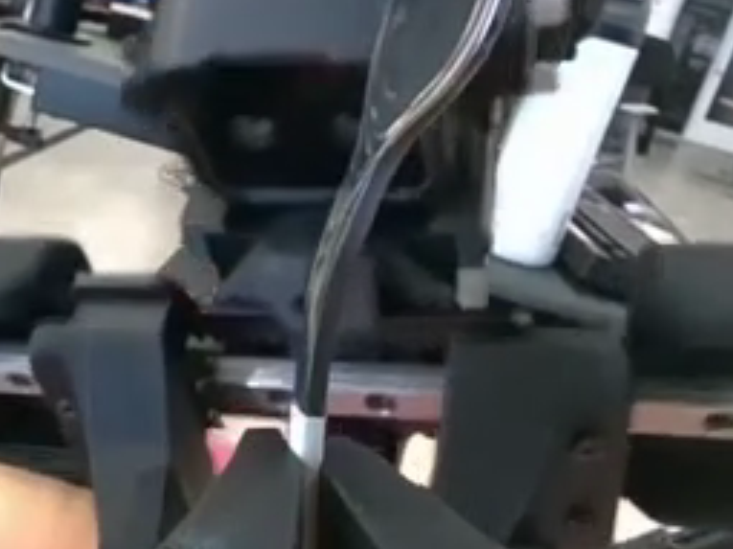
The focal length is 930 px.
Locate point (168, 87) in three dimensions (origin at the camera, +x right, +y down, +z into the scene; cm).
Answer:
(-3.3, -3.1, 15.0)

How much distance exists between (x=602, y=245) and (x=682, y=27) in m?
4.56

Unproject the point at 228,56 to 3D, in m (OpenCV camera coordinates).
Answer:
(-0.022, -0.034, 0.144)

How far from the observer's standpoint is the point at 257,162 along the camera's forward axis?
0.561 feet

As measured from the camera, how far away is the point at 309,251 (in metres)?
0.18

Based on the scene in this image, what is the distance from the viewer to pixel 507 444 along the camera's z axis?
15.3cm

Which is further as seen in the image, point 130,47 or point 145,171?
point 145,171

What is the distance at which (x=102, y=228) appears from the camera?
326.4 cm

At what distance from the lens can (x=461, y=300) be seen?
0.18m

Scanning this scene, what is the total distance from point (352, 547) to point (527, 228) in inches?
32.86

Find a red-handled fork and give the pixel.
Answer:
[400, 102]

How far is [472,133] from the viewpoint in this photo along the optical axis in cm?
16.7

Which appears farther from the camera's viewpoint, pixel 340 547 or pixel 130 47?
pixel 130 47

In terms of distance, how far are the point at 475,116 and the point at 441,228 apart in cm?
2.4

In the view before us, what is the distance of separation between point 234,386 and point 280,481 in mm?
100

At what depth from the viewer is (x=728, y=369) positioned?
164 mm

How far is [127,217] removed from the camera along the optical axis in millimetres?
3475

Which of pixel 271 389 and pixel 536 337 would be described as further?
pixel 271 389
